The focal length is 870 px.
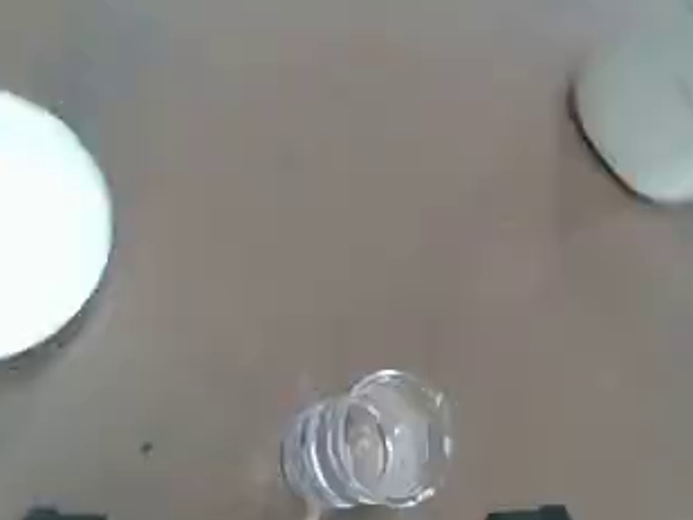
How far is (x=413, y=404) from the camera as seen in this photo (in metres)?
0.474

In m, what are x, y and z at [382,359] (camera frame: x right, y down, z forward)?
(0.020, 0.055, 0.476)

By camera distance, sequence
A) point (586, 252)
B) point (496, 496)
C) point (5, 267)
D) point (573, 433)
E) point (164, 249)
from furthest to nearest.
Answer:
point (586, 252)
point (573, 433)
point (496, 496)
point (164, 249)
point (5, 267)

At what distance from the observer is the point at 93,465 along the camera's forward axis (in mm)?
393

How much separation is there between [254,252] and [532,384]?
0.186 metres

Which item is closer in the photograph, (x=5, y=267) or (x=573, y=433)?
(x=5, y=267)

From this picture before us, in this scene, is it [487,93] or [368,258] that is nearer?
[368,258]

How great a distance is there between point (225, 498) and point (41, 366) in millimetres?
106

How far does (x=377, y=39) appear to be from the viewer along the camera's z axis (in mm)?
543

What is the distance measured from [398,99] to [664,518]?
30.6 cm

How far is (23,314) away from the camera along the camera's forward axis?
1.186 feet

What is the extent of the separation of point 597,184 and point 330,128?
0.201 metres

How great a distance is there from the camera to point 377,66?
0.536 m

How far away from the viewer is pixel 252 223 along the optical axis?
46.5 cm

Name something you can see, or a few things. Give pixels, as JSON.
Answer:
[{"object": "tiny clear measuring cup", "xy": [366, 440]}]

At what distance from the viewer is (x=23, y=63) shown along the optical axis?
435 millimetres

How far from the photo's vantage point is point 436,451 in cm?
47.1

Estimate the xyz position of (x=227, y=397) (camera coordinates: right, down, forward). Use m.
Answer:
(-0.059, 0.068, 0.430)
